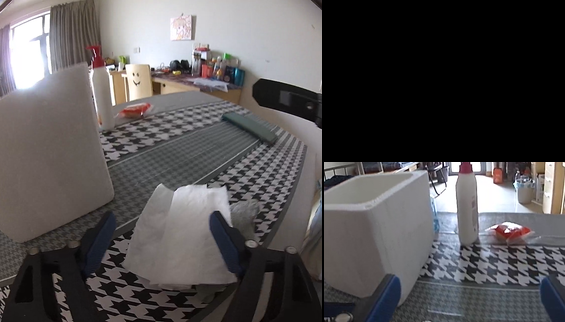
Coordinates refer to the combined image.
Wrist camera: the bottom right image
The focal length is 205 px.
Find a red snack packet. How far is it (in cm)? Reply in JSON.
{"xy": [507, 232], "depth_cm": 41.9}
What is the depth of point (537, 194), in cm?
253.3
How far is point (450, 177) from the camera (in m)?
3.969
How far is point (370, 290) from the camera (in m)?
0.265
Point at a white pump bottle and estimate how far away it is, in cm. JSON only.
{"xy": [466, 209], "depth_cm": 39.1}
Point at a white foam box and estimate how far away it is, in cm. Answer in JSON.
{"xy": [370, 228], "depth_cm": 21.0}
